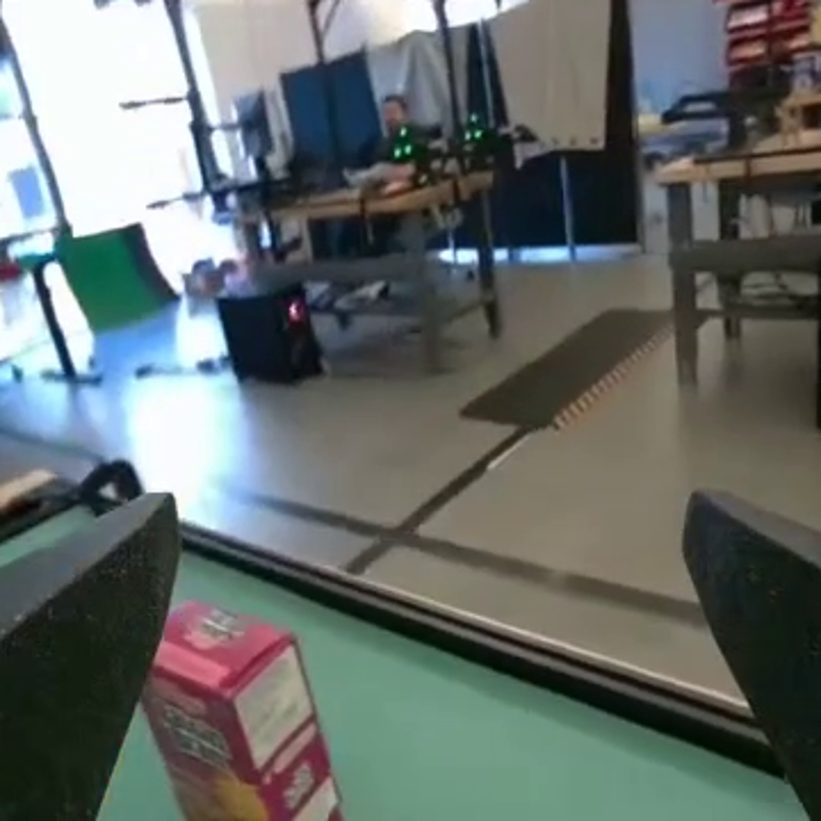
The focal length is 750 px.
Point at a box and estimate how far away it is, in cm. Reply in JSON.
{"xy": [229, 694], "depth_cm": 30.1}
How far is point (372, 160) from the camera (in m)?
4.317
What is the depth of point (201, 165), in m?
5.486
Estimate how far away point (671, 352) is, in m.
3.241
